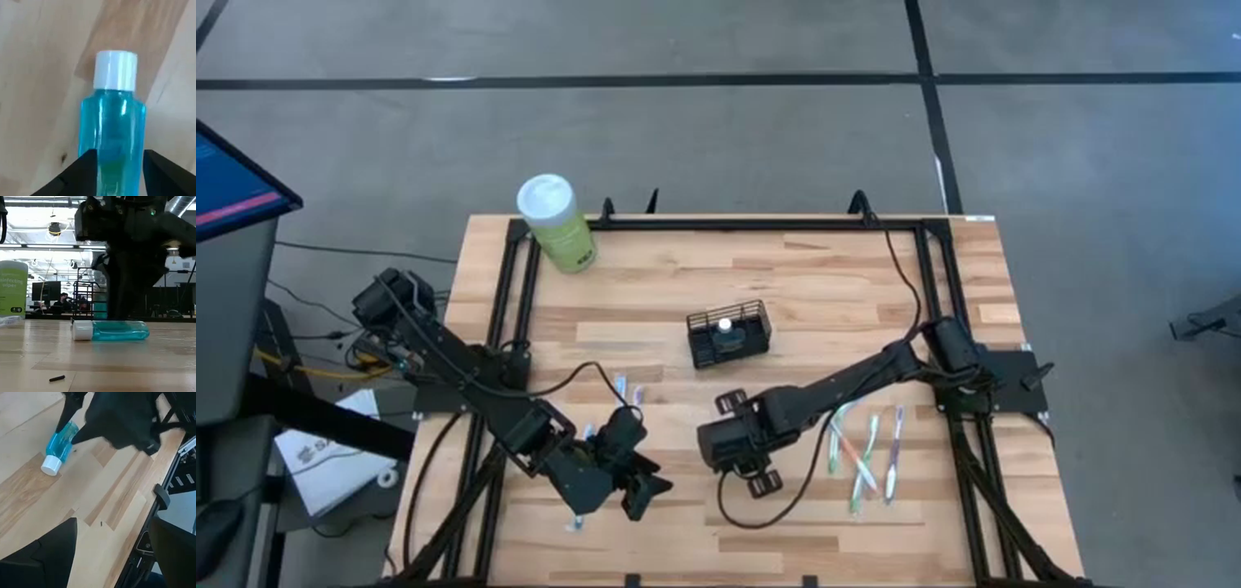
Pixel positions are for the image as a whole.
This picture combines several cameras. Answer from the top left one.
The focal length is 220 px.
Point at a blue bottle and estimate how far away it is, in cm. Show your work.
Position in the image: (113, 160)
Endpoints: (79, 133), (143, 137)
Apparent span = √((143 − 79)² + (137 − 133)²) = 64 px
True span ≈ 3.5 cm
Distance from the camera = focal length × true span / apparent span = 220 × 3.5 / 64 = 12.0 cm
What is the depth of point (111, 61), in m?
0.11
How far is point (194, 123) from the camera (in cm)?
13.6
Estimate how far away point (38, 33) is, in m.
0.13
